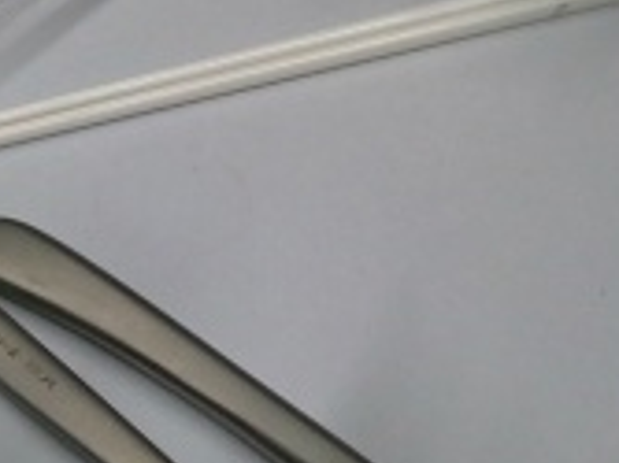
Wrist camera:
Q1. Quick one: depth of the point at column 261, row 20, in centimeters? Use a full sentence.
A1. From the lens, the point at column 261, row 20 is about 25.9 centimeters away.

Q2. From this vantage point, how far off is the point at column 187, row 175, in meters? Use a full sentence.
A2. Seen from the camera, the point at column 187, row 175 lies at a depth of 0.209 meters.

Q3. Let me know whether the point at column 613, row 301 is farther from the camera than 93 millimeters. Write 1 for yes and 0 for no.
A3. 1

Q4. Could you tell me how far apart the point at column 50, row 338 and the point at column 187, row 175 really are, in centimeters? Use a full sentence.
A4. The distance of the point at column 50, row 338 from the point at column 187, row 175 is about 5.9 centimeters.

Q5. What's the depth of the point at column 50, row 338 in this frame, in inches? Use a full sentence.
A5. Seen from the camera, the point at column 50, row 338 lies at a depth of 6.7 inches.

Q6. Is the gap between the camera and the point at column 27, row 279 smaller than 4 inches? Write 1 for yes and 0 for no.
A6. 0

